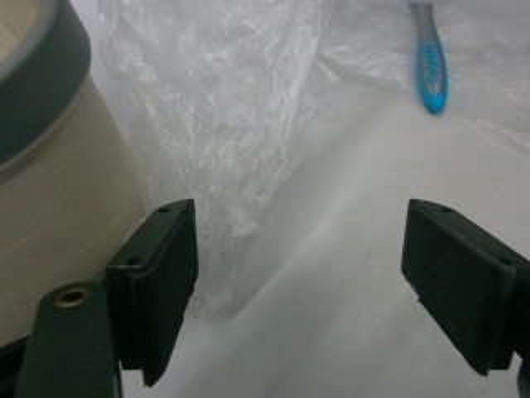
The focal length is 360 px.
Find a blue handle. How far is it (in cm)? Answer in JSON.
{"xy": [431, 70], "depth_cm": 18.1}
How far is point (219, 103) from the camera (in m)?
0.184
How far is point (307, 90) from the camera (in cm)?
18.7
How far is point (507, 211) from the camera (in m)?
0.146
